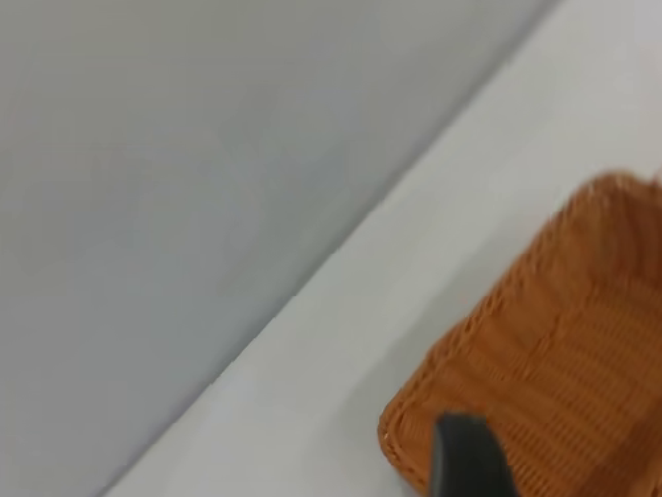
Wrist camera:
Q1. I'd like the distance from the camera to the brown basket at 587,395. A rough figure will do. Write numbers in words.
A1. Fifty-seven centimetres.

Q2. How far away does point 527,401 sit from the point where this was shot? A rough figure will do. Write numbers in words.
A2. Fifty-eight centimetres.

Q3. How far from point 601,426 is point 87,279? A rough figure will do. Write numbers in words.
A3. Thirty-nine centimetres.

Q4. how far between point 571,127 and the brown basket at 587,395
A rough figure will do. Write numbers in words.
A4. Twenty-seven centimetres.

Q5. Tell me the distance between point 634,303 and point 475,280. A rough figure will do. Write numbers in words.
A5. Fifteen centimetres.

